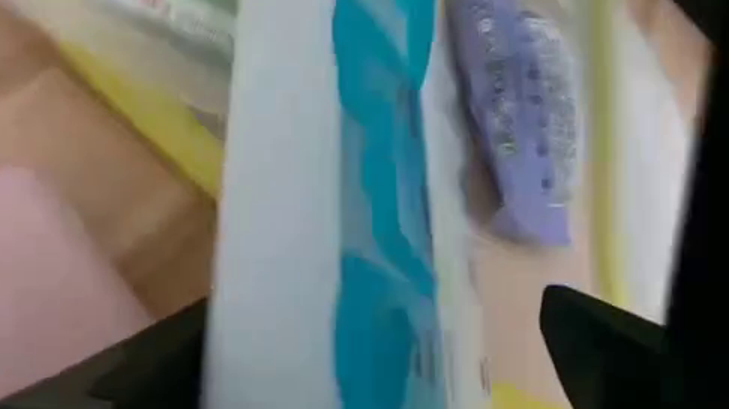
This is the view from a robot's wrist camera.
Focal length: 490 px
* **depth of the spot at pixel (33, 68):** 5 inches
* **more distant of the spot at pixel (672, 36) / the spot at pixel (657, 205):** The spot at pixel (672, 36)
* **distance camera to the spot at pixel (21, 295):** 4 inches
